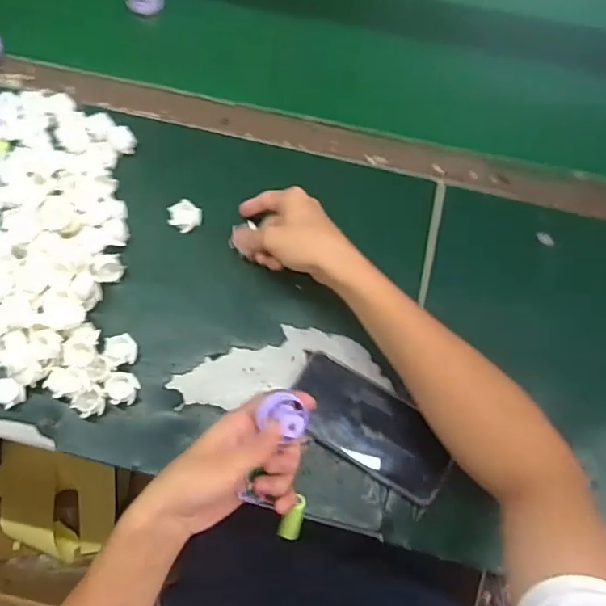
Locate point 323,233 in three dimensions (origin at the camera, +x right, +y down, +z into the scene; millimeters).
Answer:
(17, -63, 508)

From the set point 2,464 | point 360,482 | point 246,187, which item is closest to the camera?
point 360,482

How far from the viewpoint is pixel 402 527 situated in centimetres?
51.2

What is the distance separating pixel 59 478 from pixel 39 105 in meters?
0.752

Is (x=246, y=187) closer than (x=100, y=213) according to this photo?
No

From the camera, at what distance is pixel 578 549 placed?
391 millimetres

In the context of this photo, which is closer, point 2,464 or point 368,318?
point 368,318

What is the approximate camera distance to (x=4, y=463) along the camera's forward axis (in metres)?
1.039

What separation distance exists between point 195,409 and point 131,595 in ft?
0.601

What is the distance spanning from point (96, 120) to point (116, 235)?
0.506ft

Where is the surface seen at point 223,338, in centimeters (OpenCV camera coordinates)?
(-8.5, 3.9, 56.4)

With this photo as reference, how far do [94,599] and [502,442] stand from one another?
34.4 centimetres

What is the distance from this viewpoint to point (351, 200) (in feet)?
2.186

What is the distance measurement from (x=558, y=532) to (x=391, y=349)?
0.613 ft

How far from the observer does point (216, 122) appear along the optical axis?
2.150ft

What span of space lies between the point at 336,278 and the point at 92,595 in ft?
1.094

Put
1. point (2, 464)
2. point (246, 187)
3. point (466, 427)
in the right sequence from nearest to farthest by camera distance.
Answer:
point (466, 427)
point (246, 187)
point (2, 464)

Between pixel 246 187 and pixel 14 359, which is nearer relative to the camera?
pixel 14 359

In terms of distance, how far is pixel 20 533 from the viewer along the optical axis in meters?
0.974

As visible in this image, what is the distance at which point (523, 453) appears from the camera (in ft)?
1.413

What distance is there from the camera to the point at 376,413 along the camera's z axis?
0.534 metres

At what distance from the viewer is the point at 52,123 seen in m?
0.613

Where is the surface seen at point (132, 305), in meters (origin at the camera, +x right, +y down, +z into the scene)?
(-0.182, 0.002, 0.559)
